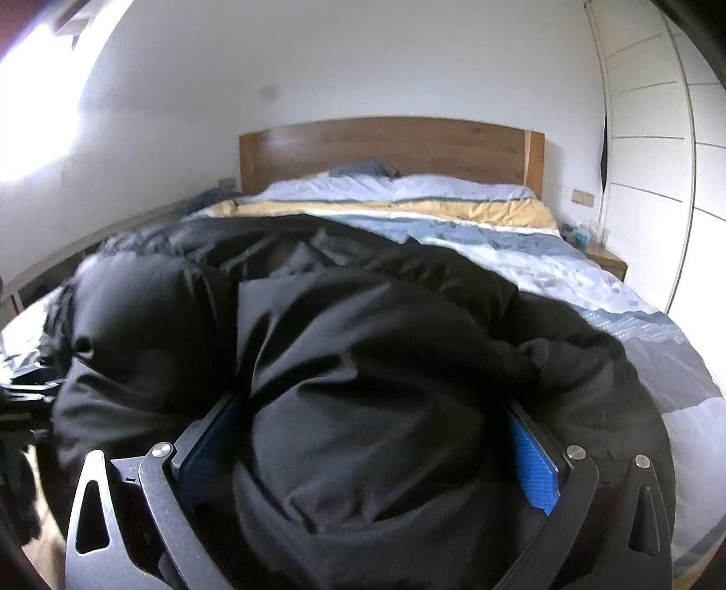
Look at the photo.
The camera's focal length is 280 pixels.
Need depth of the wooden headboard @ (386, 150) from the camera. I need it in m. 1.46
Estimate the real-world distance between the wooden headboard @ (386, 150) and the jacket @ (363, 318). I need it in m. 1.66
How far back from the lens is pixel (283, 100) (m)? 1.43
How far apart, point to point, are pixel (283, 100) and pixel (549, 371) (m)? 2.06
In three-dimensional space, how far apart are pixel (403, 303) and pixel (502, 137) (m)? 1.73
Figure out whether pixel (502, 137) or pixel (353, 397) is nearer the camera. pixel (353, 397)
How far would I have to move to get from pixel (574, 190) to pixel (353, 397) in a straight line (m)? 2.00
